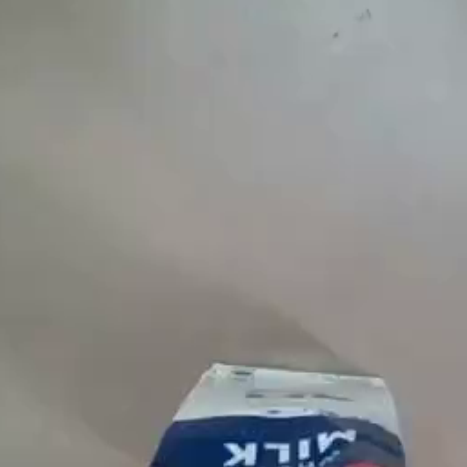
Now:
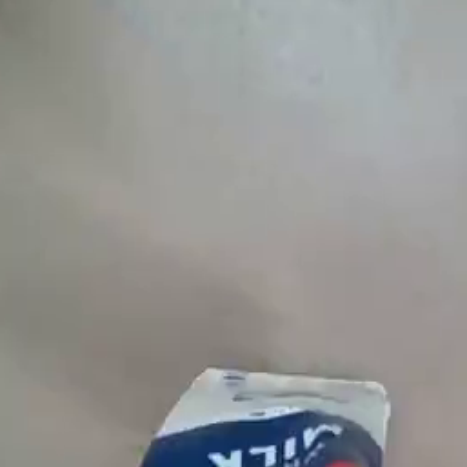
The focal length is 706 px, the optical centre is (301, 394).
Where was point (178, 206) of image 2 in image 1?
[204, 159]
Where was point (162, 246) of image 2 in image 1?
[184, 205]
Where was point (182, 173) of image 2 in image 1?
[209, 121]
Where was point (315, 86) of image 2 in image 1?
[364, 21]
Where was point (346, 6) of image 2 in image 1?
out of view
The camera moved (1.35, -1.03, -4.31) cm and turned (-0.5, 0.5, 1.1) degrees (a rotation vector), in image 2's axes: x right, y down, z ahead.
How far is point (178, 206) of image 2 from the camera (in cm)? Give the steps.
Match in image 1: (204, 159)
Lens distortion: small
Without the rotation = (204, 159) rotated by (0.5, -0.5, -1.1) degrees = (193, 154)
Parallax in y = 154 − 206 = -52 px
Pixels from centre = 154 − 394 = -240 px
Depth = (focal length × move down − pixels from centre × move ahead) ÷ parallax = (706 × (-1.03) − (-240) × (-4.31)) ÷ (-52) = (-727.18 − 1034.4) ÷ (-52) = -1761.58 ÷ (-52) = 33.9 cm
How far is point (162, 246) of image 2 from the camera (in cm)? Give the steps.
Match in image 1: (184, 205)
Lens distortion: small
Without the rotation = (184, 205) rotated by (0.5, -0.5, -1.1) degrees = (174, 200)
Parallax in y = 200 − 246 = -46 px
Pixels from centre = 200 − 394 = -194 px
Depth = (focal length × move down − pixels from centre × move ahead) ÷ parallax = (706 × (-1.03) − (-194) × (-4.31)) ÷ (-46) = (-727.18 − 836.14) ÷ (-46) = -1563.32 ÷ (-46) = 34.0 cm
